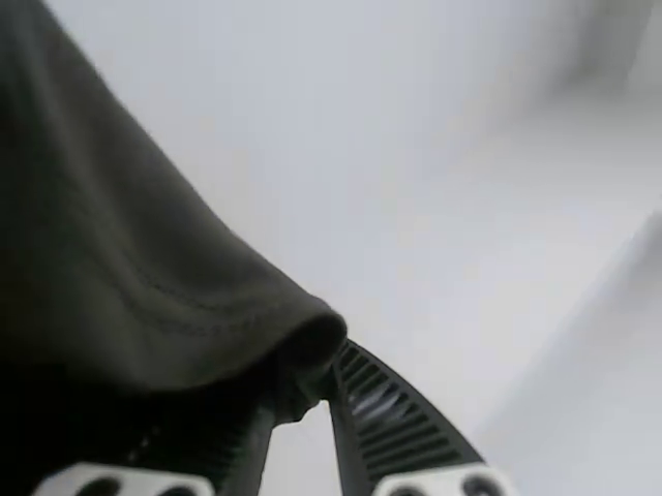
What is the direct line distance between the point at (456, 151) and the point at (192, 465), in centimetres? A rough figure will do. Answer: 82
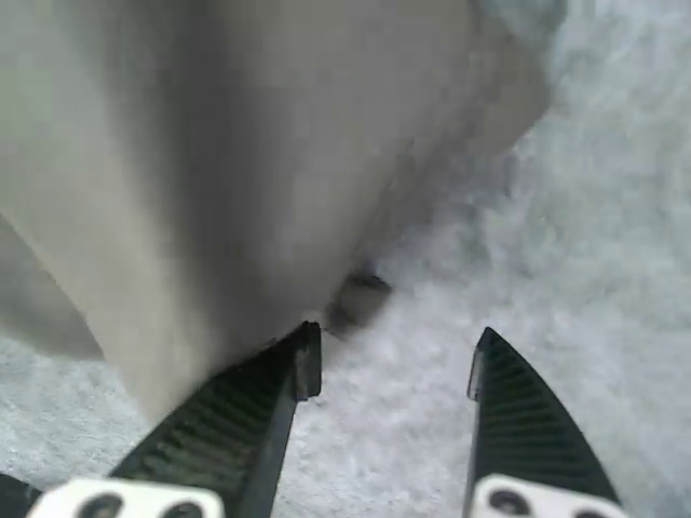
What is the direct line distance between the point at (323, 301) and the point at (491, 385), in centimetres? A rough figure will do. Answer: 5
